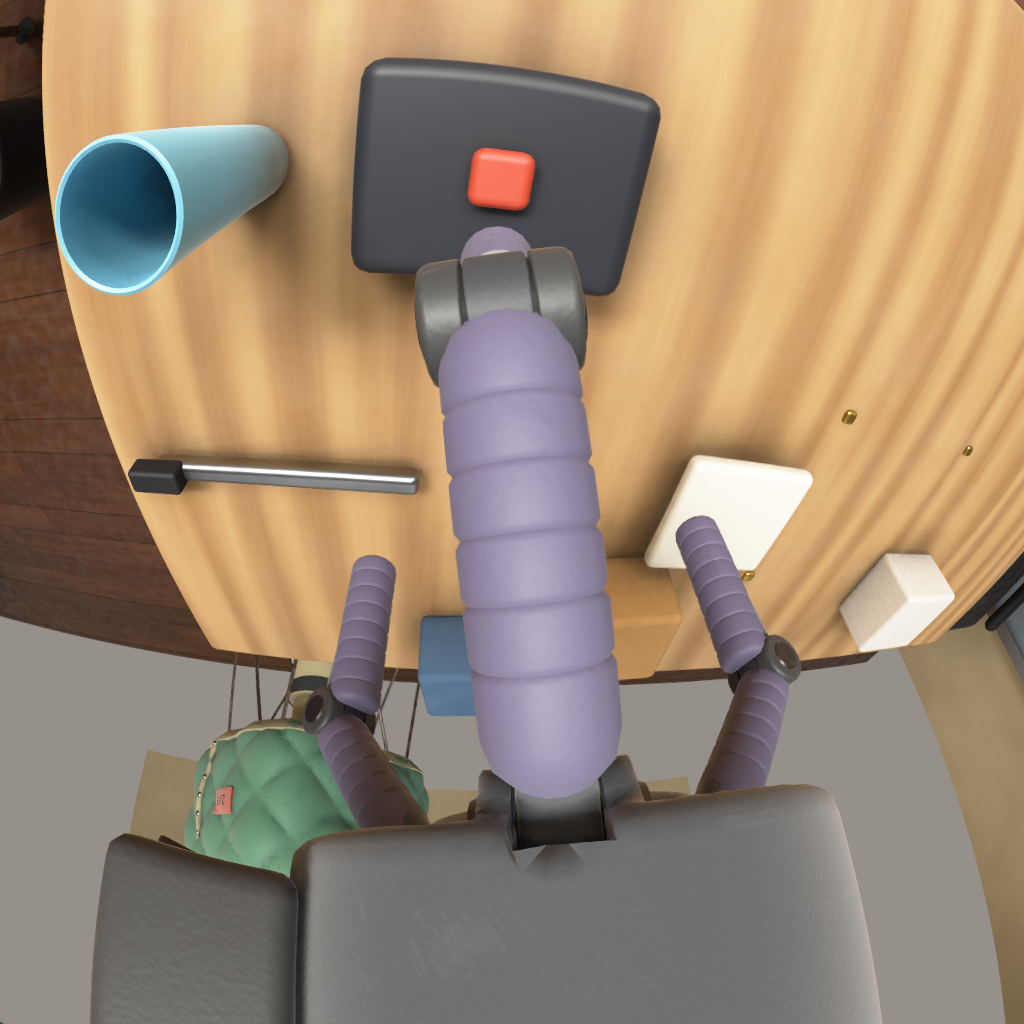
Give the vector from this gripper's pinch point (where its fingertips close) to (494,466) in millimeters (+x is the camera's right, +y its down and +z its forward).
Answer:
(-5, 6, -91)

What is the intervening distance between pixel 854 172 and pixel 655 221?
105mm

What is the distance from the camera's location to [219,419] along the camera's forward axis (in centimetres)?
23.6

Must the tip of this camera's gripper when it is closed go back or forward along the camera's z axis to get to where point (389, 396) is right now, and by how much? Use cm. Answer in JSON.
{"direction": "forward", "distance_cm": 10.4}

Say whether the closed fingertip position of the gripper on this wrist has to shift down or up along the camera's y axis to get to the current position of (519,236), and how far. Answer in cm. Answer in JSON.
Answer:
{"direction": "up", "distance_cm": 4.1}

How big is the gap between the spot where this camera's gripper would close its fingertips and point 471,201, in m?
0.091

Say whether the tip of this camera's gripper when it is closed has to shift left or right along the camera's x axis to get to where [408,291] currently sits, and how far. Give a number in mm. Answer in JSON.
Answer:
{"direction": "left", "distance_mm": 48}

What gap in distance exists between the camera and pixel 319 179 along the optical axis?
0.527 feet

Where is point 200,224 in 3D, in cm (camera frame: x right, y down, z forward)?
(-8.1, -7.5, 9.9)

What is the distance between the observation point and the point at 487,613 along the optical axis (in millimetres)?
42

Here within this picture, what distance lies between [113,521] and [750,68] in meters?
1.890

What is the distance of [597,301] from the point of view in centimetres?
20.8

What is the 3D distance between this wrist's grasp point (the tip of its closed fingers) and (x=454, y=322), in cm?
8.9

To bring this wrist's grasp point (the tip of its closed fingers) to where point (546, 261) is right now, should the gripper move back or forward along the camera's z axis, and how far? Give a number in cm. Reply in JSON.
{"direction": "back", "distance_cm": 8.8}

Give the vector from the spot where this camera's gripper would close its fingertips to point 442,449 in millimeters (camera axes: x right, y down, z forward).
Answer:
(-40, -23, 129)

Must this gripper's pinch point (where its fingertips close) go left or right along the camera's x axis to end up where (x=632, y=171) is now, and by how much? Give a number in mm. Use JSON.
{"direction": "right", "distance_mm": 36}

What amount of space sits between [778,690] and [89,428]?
64.19 inches

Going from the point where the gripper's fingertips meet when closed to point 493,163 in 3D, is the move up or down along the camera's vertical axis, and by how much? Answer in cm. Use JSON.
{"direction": "up", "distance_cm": 9.7}

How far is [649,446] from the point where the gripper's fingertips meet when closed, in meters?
0.155

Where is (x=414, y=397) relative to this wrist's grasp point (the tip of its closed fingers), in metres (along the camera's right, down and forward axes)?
(-0.051, -0.046, 0.106)
